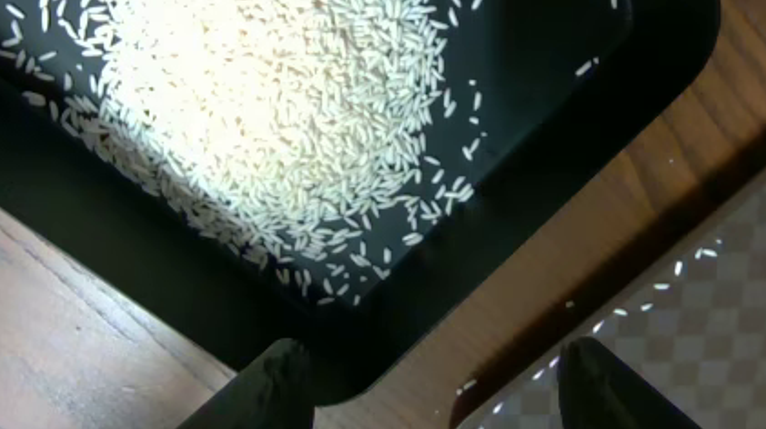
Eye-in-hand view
Query: What side-to-side motion aligns the claw with the black tray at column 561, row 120? No need to be exact.
Result: Probably 2 in right.
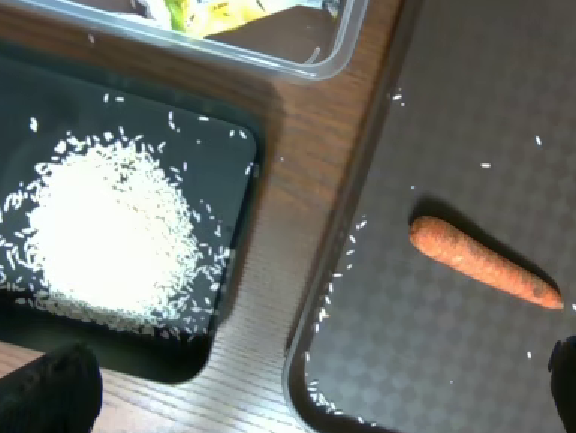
Query: What side-to-side motion aligns the claw with the carrot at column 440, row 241? No need to be exact.
Result: Probably 3 in right.
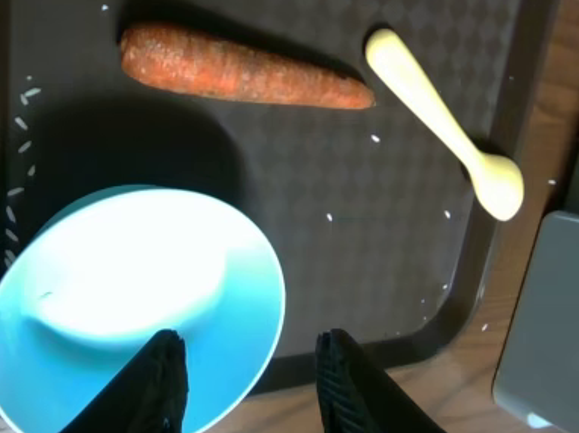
Query: What side-to-side motion aligns the claw with the yellow spoon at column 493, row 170? No need to be exact.
Result: Probably 6 in right.
